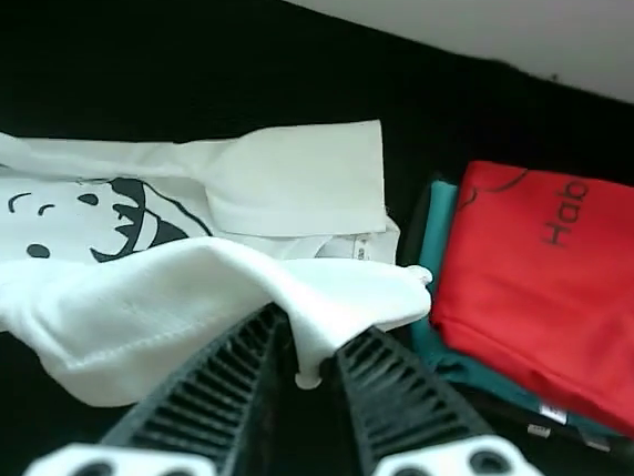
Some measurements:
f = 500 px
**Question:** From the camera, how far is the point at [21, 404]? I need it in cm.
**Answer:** 29.0

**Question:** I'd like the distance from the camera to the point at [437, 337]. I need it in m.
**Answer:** 0.268

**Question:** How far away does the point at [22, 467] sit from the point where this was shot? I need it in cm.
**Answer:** 27.9

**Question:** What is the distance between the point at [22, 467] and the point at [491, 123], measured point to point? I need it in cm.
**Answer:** 38.5

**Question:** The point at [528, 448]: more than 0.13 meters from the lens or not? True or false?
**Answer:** True

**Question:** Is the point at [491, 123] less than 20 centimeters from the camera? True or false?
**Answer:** False

